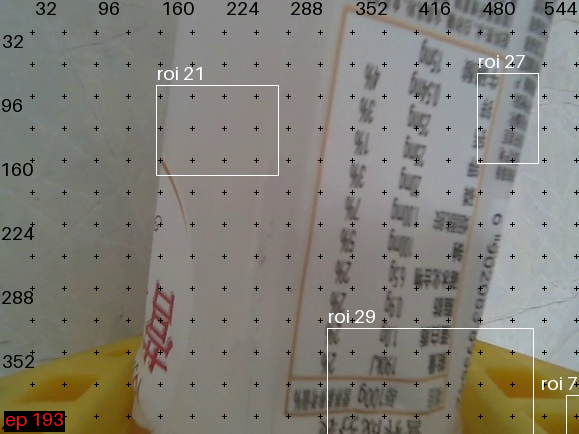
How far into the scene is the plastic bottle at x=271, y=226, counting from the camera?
Approx. 2.0 in.
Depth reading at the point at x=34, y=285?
Approx. 3.5 in.
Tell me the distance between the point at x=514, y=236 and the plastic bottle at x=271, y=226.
Approx. 5.3 in.
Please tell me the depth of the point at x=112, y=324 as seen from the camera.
Approx. 3.8 in.
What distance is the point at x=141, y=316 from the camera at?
Approx. 3.9 in.
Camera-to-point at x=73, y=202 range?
Approx. 3.5 in.
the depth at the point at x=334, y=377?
Approx. 2.1 in.
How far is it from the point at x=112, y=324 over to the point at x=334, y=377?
Approx. 2.7 in.
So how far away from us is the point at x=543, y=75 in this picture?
Approx. 5.5 in.
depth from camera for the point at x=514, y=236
Approx. 5.7 in.
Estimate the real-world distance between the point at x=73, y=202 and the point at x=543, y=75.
Approx. 6.8 in.
